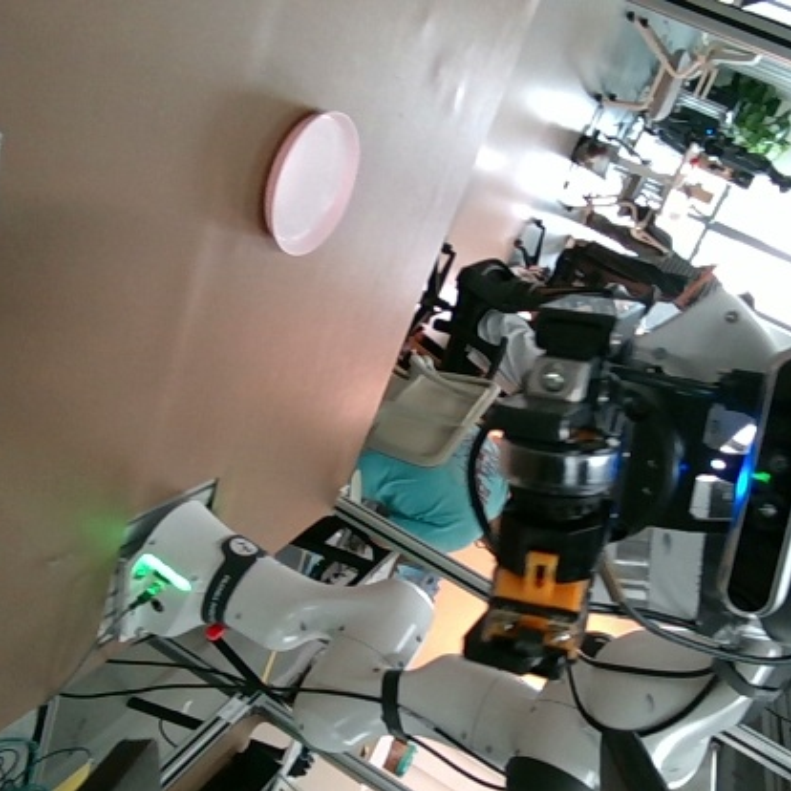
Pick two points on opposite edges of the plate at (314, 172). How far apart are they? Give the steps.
Real span ≈ 18.2 cm
Edge pixels: (288, 251), (334, 111)
Span in pixels = sqrt((334 - 288)^2 + (251 - 111)^2) = 147 px
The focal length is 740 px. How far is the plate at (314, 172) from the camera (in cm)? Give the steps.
Distance = focal length * real span / span in pixels = 740 * 18.2 / 147 = 91.6 cm
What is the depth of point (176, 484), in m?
1.035
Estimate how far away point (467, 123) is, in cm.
135.1
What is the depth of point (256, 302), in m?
1.001
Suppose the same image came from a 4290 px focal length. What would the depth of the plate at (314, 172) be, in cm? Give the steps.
Distance = focal length * real span / span in pixels = 4290 * 18.2 / 147 = 531.1 cm
